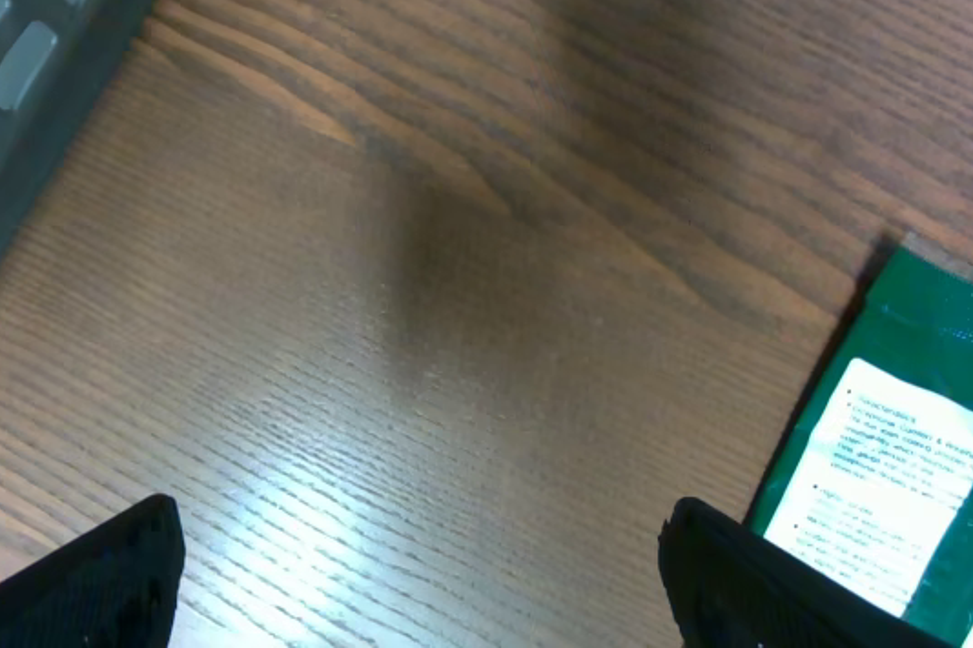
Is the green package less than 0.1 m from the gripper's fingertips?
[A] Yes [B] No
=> [B] No
